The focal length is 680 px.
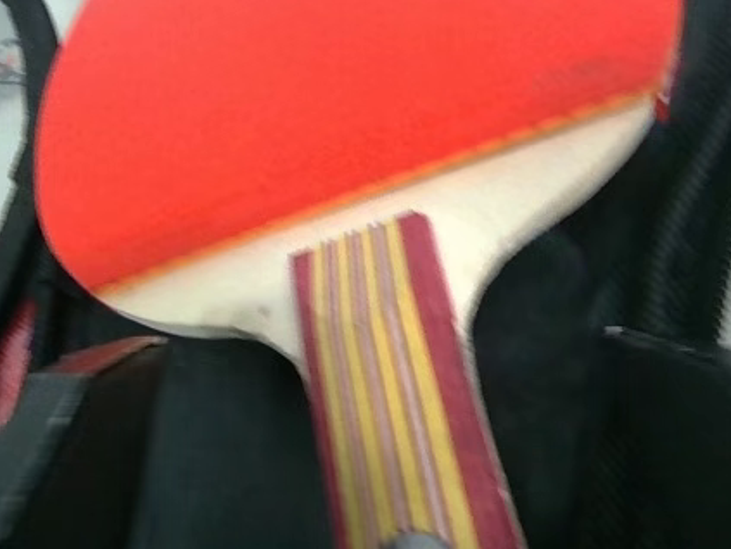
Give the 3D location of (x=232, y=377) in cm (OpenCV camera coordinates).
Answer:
(-2.5, 1.9, 12.5)

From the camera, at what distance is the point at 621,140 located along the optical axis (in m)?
0.120

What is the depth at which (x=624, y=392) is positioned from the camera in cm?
10.2

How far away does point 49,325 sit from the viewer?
0.146 meters

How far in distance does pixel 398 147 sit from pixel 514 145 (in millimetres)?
20

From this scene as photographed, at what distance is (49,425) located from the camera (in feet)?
0.215

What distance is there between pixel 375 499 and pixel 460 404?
0.017 meters

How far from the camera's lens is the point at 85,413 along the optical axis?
0.233ft

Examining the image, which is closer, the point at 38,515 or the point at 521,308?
the point at 38,515

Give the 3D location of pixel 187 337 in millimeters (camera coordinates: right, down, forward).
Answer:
(-35, 12, 130)

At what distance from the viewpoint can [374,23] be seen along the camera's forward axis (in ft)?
0.446

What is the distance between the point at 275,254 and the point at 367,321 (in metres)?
0.031

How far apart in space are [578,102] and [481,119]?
0.016 m

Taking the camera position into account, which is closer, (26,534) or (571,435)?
(26,534)

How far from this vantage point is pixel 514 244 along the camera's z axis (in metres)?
0.110

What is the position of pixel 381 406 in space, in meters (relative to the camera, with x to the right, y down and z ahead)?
(0.002, 0.018, 0.094)

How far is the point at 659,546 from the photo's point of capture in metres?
0.094

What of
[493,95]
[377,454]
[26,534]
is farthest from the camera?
[493,95]

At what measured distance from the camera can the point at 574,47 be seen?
123 mm

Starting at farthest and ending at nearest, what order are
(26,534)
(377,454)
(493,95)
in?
(493,95), (377,454), (26,534)

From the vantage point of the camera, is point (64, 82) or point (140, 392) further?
point (64, 82)

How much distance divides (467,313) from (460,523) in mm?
31
